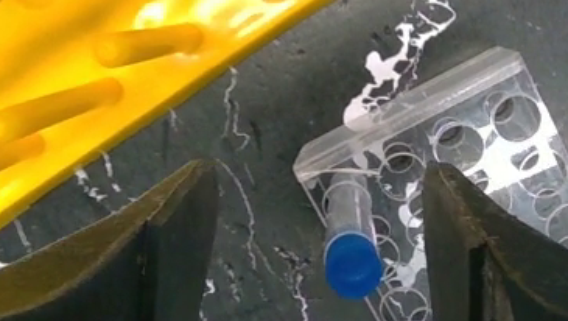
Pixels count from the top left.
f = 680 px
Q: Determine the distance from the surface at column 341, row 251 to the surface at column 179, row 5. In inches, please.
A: 4.1 in
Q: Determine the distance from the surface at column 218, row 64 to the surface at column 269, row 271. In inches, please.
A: 3.1 in
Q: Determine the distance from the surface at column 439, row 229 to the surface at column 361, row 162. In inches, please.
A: 4.6 in
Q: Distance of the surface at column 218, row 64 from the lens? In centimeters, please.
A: 22.1 cm
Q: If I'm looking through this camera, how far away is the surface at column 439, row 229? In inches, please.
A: 4.6 in
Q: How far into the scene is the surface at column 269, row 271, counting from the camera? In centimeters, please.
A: 24.8 cm
